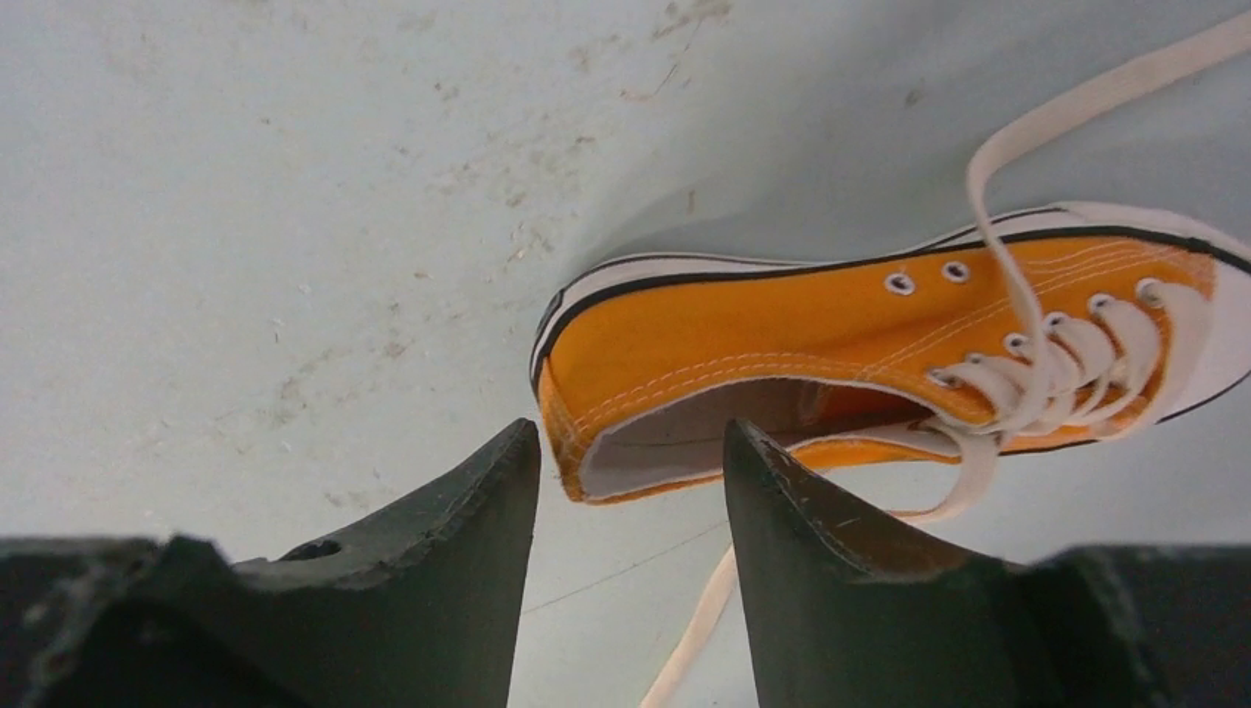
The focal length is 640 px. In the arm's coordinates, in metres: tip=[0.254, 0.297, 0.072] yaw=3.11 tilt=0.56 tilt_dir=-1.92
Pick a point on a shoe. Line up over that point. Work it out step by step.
Shoe: at (1040, 332)
Going straight down, the gripper lands at: (625, 425)
Error right in the image ≈ 0.116 m
Error up in the image ≈ 0.014 m
Image right, in the arm's axes = (cos(yaw), sin(yaw)) = (cos(3.11), sin(3.11)) = (-1.000, 0.032)
Image up, in the arm's axes = (-sin(yaw), cos(yaw)) = (-0.032, -1.000)
Move = error right * image right + error up * image up = 0.116 * (-1.000, 0.032) + 0.014 * (-0.032, -1.000) = (-0.116, -0.010) m
Goal = tip + move = (0.254, 0.297) + (-0.116, -0.010) = (0.138, 0.287) m
Distance to move = sqrt((-0.116)^2 + (-0.010)^2) = 0.116 m
Lined up before the move (within 0.02 m)? 0.116 >= 0.02, so no
